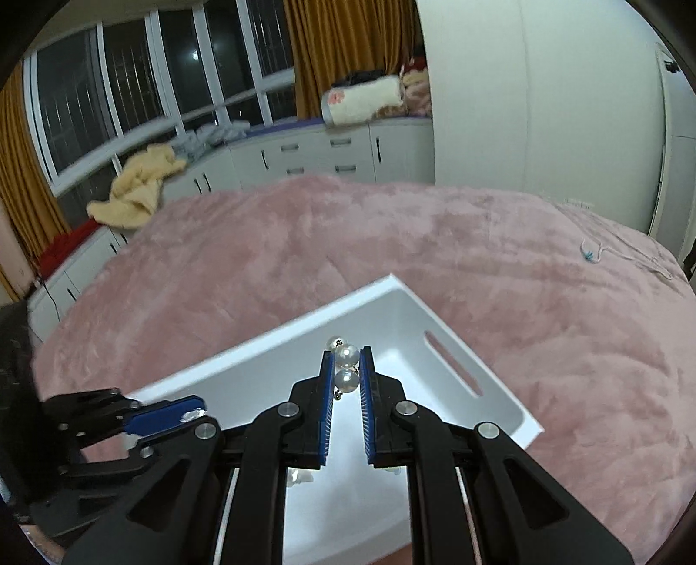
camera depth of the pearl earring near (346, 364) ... 11.6 cm
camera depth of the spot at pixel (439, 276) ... 36.2 cm
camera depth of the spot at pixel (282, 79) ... 163.8 cm
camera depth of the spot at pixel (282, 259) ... 42.7 cm
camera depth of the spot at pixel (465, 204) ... 49.2 cm
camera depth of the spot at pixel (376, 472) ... 20.4 cm
